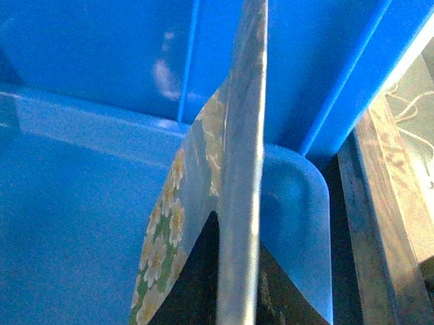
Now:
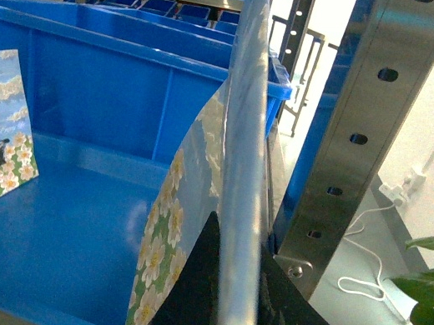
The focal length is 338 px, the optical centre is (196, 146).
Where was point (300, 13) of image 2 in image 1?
out of view
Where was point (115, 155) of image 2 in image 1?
[111, 117]
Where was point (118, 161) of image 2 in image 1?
[117, 127]
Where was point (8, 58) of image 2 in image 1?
out of view
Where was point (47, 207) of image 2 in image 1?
[0, 248]
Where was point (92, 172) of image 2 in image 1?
[78, 149]
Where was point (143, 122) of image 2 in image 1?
[151, 58]
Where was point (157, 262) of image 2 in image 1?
moved
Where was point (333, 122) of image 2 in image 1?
out of view
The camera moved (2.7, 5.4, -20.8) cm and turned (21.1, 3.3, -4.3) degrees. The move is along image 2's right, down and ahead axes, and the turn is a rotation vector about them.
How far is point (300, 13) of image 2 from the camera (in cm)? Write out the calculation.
Same point in image 1: out of view, so can't triangulate
Depth ≈ 81.5 cm
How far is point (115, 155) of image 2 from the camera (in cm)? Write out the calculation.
Same point in image 1: (111, 117)
Lens distortion: small
Without the rotation = (111, 117) rotated by (-21.1, -3.3, 4.3) degrees = (84, 237)
Shift in y = 237 - 155 = 82 px
Pixels from centre = 237 - 146 = 91 px
Depth = (focal length * move down - pixels from centre * move ahead) / shift = (338 * 5.4 - 91 * (-20.8)) / 82 = (1825.2 - (-1892.8)) / 82 = 3718 / 82 = 45.3 cm
